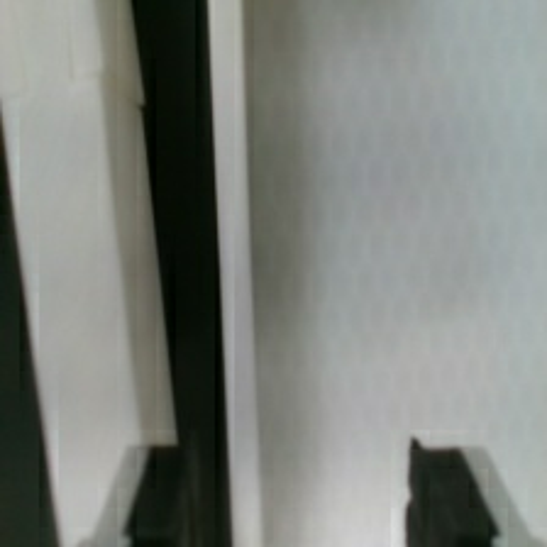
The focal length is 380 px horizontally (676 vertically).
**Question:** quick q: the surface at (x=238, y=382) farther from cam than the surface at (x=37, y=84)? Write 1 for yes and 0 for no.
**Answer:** 1

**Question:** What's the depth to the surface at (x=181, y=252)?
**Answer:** 10.5cm.

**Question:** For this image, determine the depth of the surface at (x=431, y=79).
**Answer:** 10.6cm.

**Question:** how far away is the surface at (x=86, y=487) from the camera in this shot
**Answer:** 8.1cm.

